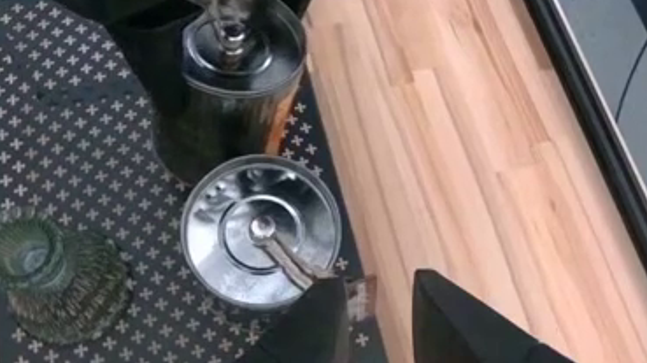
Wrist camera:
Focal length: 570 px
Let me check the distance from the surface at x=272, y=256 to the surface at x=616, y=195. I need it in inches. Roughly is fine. It comes to 17 in.
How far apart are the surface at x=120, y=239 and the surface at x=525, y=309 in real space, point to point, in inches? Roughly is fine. ~14 in
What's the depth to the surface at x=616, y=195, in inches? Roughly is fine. The depth is 22 in.
